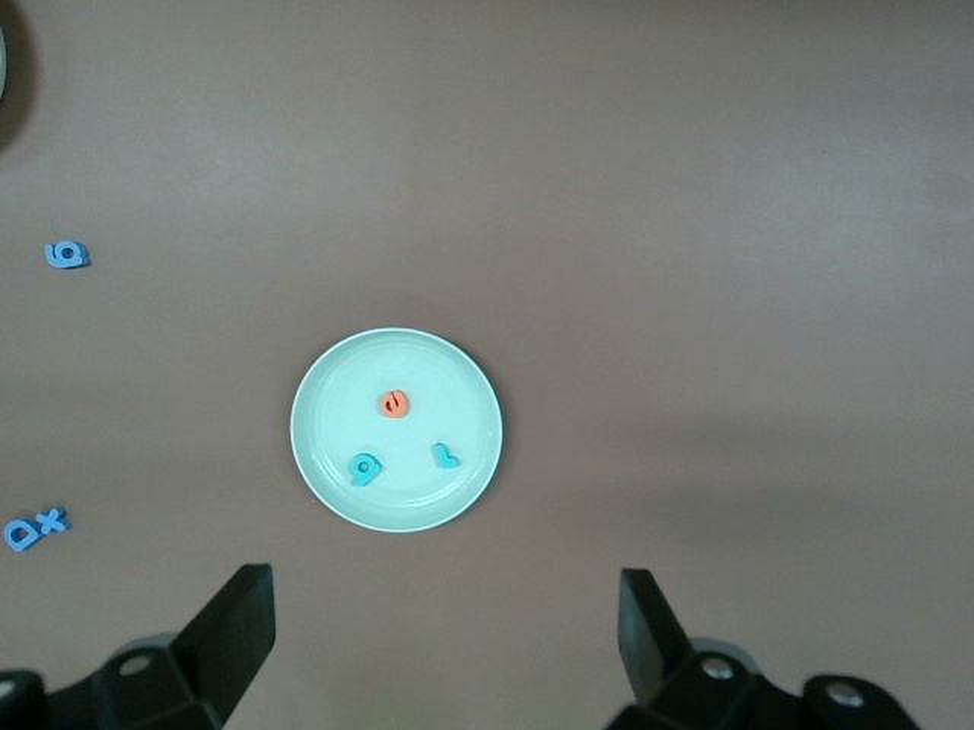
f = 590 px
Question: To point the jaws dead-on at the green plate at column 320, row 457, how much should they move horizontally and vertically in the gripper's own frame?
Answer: 5.9 in left / 2.9 in down

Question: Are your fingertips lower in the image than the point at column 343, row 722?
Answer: no

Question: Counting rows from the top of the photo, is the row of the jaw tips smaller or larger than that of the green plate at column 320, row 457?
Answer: larger

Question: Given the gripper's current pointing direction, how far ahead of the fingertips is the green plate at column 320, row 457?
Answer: ~15.8 in

